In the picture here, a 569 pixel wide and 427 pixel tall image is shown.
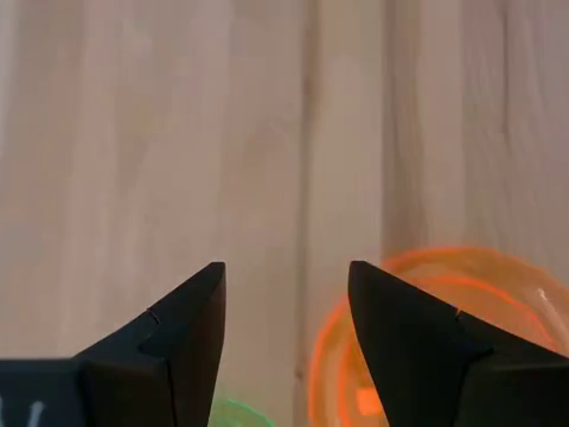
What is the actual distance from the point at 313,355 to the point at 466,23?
0.215 m

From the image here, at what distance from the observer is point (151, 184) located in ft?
0.726

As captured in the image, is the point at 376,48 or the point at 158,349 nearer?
the point at 158,349

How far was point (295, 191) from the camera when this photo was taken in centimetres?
22.4

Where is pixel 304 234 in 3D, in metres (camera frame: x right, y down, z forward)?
(0.010, 0.012, 0.222)

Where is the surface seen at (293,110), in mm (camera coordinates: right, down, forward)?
(5, -61, 230)

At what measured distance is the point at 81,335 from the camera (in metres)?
0.210

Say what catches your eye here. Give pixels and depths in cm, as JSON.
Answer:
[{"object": "orange plate", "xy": [531, 298], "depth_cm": 22.2}]

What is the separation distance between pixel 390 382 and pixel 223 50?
8.28 inches

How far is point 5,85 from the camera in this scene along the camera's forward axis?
0.738 ft

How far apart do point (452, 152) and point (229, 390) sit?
18.6 centimetres

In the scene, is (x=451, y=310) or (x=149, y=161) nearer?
(x=451, y=310)

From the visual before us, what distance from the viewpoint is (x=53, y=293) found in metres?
0.212

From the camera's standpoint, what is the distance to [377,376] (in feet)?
0.292

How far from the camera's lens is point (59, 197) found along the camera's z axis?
21.8 cm

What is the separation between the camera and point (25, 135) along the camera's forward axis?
0.222 meters

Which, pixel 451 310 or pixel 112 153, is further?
pixel 112 153

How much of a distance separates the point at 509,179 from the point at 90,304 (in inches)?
9.88
